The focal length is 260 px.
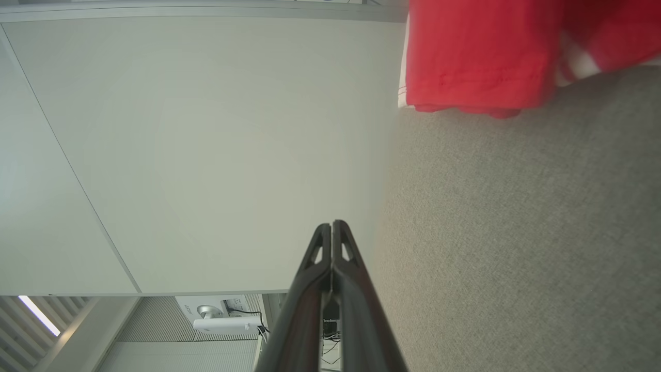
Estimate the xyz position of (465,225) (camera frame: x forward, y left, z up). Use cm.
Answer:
(20.6, -11.0, -1.5)

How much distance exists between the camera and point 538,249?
14.5cm

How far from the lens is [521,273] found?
15.7 centimetres

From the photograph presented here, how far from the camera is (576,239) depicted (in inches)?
4.94

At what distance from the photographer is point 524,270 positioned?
0.154m

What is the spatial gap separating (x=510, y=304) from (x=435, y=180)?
4.93 inches

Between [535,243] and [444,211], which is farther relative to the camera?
[444,211]

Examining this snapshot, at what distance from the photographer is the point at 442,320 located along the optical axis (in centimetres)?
24.2

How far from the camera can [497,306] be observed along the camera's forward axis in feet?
0.577

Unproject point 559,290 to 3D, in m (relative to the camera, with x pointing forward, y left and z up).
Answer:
(0.134, -0.125, -0.046)

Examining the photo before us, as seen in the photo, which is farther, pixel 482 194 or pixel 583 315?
pixel 482 194

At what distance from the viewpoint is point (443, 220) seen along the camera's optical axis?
237 millimetres

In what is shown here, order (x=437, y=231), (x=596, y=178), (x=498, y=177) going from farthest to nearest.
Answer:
1. (x=437, y=231)
2. (x=498, y=177)
3. (x=596, y=178)

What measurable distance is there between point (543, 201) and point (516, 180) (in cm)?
2.2

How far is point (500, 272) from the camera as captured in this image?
17.2 cm

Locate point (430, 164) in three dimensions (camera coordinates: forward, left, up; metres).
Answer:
(0.261, -0.103, 0.043)

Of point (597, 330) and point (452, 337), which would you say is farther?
point (452, 337)

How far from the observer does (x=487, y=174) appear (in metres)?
0.182

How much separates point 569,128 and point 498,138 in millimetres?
46

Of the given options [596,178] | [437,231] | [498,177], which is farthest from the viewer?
[437,231]

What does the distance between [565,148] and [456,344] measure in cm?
17.8

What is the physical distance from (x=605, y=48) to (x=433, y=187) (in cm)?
16.7

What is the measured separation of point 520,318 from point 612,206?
0.086 metres
